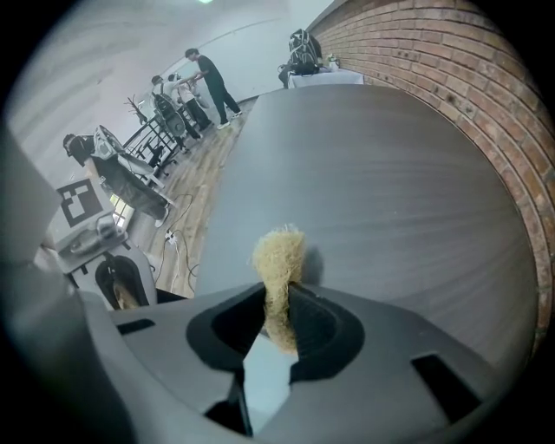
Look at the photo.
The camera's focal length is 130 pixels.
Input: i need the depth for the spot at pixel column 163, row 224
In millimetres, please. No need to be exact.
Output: 1397 mm
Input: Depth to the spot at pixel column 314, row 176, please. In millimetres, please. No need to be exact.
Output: 190 mm
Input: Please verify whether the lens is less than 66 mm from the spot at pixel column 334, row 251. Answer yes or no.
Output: no
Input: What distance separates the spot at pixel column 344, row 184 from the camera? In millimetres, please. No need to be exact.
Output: 171 mm
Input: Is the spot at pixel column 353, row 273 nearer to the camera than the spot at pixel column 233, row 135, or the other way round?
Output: the spot at pixel column 353, row 273
